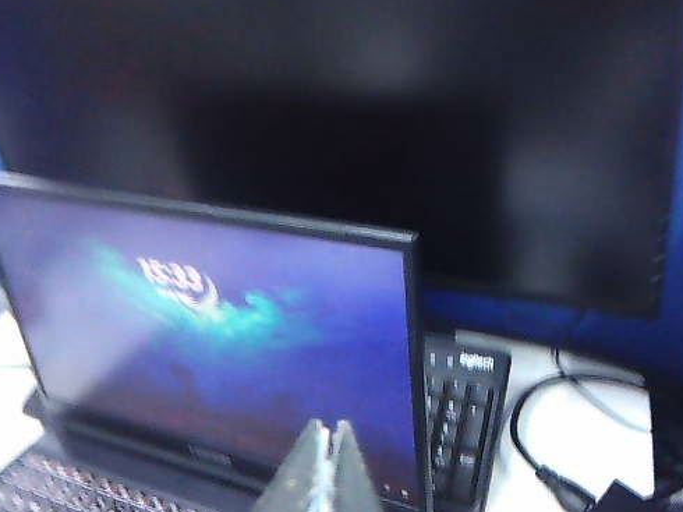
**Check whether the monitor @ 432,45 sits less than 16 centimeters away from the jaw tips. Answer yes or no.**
no

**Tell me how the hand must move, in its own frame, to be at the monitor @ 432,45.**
3.3 centimeters right / 6.4 centimeters down / 35.7 centimeters forward

